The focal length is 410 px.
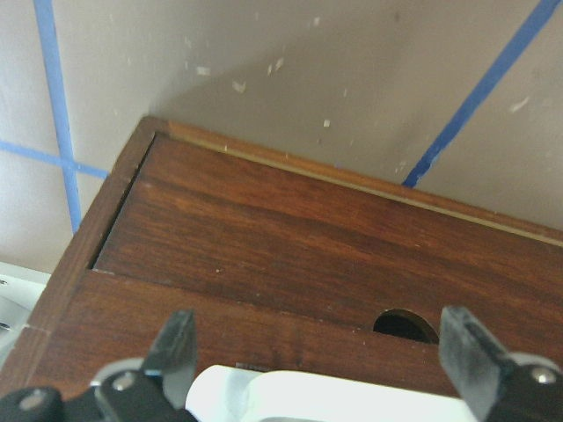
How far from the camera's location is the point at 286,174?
0.863 ft

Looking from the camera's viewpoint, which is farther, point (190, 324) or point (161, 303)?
point (161, 303)

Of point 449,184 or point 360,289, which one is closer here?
point 360,289

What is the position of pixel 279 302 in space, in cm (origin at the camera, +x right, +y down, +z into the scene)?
(-0.5, 4.7, 20.7)

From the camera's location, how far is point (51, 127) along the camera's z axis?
0.28 metres

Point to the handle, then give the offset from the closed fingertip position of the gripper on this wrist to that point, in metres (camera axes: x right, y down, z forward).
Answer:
(352,401), offset (0.016, 0.042, 0.014)

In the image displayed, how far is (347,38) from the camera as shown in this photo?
0.21 metres

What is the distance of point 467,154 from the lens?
0.26 metres

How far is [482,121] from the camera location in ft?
0.79

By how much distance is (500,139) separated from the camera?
9.73 inches

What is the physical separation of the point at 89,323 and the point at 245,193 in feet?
0.36

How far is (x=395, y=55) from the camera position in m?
0.22

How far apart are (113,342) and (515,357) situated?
0.489 feet

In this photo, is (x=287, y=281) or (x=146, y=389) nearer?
(x=146, y=389)

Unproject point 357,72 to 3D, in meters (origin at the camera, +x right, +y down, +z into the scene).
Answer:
(0.038, -0.076, 0.225)

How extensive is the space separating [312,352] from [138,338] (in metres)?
0.08

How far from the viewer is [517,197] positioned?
0.28m

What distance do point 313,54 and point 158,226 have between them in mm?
123
